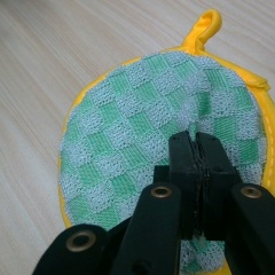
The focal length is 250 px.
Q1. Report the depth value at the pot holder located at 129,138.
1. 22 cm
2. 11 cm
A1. 2

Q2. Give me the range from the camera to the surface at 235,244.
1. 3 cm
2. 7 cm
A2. 2

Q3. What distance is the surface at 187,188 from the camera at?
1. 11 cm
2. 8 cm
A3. 2

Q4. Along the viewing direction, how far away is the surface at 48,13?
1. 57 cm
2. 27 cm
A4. 2

